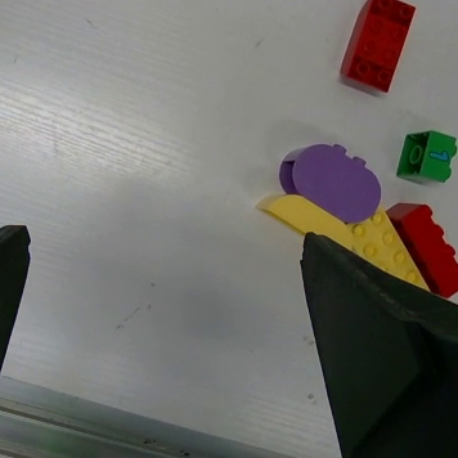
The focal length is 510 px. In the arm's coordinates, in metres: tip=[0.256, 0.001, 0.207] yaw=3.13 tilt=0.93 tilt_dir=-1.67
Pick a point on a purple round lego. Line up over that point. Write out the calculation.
Purple round lego: at (332, 179)
Where the gripper would land: (139, 221)
Gap right in the image: about 0.123 m
Gap up in the image: about 0.028 m
Image right, in the arm's axes = (cos(yaw), sin(yaw)) = (cos(3.13), sin(3.13)) = (-1.000, 0.012)
Image up, in the arm's axes = (-sin(yaw), cos(yaw)) = (-0.012, -1.000)
Move = gap right * image right + gap up * image up = 0.123 * (-1.000, 0.012) + 0.028 * (-0.012, -1.000) = (-0.123, -0.027) m
New position = tip + move = (0.256, 0.001) + (-0.123, -0.027) = (0.133, -0.026) m
Distance to move = sqrt((-0.123)^2 + (-0.027)^2) = 0.126 m
Lined up before moving (within 0.02 m)? 0.126 >= 0.02, so no
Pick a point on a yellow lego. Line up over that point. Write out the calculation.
Yellow lego: at (295, 211)
Where the gripper would land: (139, 221)
Gap right in the image: about 0.098 m
Gap up in the image: about 0.007 m
Image right, in the arm's axes = (cos(yaw), sin(yaw)) = (cos(3.13), sin(3.13)) = (-1.000, 0.012)
Image up, in the arm's axes = (-sin(yaw), cos(yaw)) = (-0.012, -1.000)
Move = gap right * image right + gap up * image up = 0.098 * (-1.000, 0.012) + 0.007 * (-0.012, -1.000) = (-0.098, -0.006) m
New position = tip + move = (0.256, 0.001) + (-0.098, -0.006) = (0.158, -0.005) m
Distance to move = sqrt((-0.098)^2 + (-0.006)^2) = 0.098 m
Lined up before moving (within 0.02 m)? 0.098 >= 0.02, so no
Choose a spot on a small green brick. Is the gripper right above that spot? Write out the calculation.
Small green brick: at (430, 151)
Where the gripper would land: (139, 221)
Gap right in the image: about 0.190 m
Gap up in the image: about 0.048 m
Image right, in the arm's axes = (cos(yaw), sin(yaw)) = (cos(3.13), sin(3.13)) = (-1.000, 0.012)
Image up, in the arm's axes = (-sin(yaw), cos(yaw)) = (-0.012, -1.000)
Move = gap right * image right + gap up * image up = 0.190 * (-1.000, 0.012) + 0.048 * (-0.012, -1.000) = (-0.191, -0.046) m
New position = tip + move = (0.256, 0.001) + (-0.191, -0.046) = (0.065, -0.045) m
Distance to move = sqrt((-0.191)^2 + (-0.046)^2) = 0.196 m
Lined up (within 0.02 m)? 0.196 >= 0.02, so no
